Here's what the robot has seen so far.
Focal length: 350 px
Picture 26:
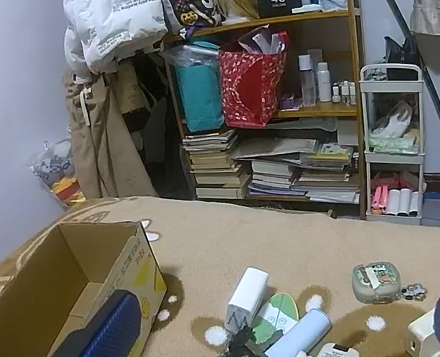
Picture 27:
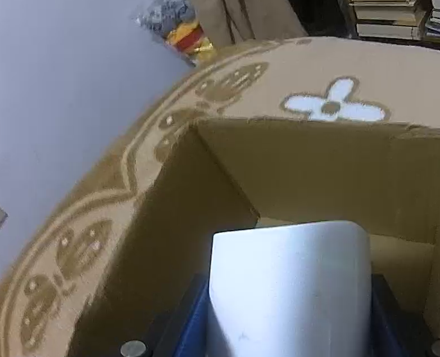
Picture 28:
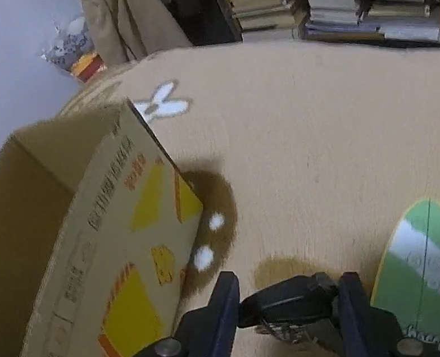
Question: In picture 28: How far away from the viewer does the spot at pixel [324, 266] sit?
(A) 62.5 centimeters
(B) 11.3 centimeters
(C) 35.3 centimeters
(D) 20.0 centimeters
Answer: D

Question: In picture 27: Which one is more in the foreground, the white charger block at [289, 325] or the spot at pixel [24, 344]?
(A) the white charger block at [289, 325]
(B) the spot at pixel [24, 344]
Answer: A

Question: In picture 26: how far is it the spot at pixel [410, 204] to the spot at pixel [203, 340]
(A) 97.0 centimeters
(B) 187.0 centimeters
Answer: A

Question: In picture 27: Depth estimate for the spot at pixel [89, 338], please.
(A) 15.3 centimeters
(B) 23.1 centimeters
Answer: A

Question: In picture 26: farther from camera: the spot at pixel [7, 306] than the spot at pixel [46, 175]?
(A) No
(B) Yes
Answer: A

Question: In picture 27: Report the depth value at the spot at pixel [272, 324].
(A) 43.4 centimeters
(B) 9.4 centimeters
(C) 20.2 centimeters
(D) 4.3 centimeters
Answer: B

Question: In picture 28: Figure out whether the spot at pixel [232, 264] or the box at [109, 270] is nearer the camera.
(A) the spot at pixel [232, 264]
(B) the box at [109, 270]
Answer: B

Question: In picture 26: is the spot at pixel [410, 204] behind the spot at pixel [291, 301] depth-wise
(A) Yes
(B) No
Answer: A

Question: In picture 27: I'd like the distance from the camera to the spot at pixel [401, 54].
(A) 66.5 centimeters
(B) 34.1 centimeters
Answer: B

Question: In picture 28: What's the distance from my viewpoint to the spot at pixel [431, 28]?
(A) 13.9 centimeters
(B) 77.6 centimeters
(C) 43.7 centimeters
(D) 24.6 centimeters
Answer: B

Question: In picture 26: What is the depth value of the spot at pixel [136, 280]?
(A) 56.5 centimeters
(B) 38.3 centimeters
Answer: B

